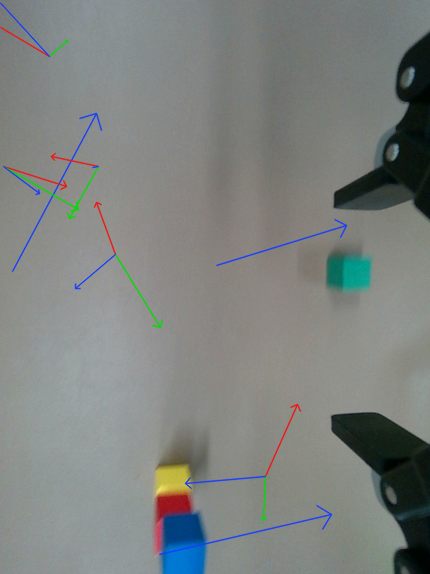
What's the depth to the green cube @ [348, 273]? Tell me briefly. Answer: 501 millimetres or so.
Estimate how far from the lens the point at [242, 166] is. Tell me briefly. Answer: Somewhere near 510 millimetres.
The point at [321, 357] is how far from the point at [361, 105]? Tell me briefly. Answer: Around 403 millimetres.
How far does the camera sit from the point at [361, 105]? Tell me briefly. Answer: 533 millimetres from the camera.
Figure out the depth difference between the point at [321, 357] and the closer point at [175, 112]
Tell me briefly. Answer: That's about 88 millimetres.
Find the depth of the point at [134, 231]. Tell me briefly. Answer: Close to 492 millimetres.
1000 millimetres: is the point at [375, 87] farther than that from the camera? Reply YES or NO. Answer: NO
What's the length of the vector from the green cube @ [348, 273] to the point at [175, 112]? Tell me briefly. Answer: About 336 millimetres.
